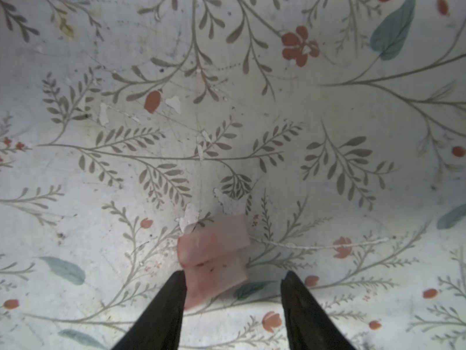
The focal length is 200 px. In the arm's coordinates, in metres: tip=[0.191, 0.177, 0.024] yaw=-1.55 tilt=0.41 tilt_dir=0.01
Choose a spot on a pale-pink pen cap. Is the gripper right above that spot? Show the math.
Pale-pink pen cap: at (212, 248)
Where the gripper would land: (233, 268)
Offset right in the picture ≈ -0.011 m
Offset up in the picture ≈ 0.012 m
Picture right, in the arm's axes = (cos(yaw), sin(yaw)) = (cos(-1.55), sin(-1.55)) = (0.021, -1.000)
Picture up, in the arm's axes = (-sin(yaw), cos(yaw)) = (1.000, 0.021)
Move = offset right × picture right + offset up × picture up = -0.011 × (0.021, -1.000) + 0.012 × (1.000, 0.021) = (0.012, 0.011) m
Goal = tip + move = (0.191, 0.177) + (0.012, 0.011) = (0.203, 0.188) m
Length of the move = √(0.012² + 0.011²) = 0.016 m
Lined up (within 0.02 m)? 0.016 < 0.02, so yes
